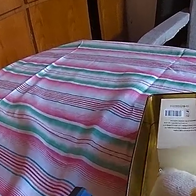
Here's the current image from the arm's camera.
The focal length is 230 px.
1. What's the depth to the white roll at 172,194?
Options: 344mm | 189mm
189mm
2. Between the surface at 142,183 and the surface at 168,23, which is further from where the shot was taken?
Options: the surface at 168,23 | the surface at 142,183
the surface at 168,23
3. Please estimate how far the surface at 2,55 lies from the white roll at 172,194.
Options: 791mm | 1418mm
791mm
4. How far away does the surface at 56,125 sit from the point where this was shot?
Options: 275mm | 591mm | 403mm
403mm
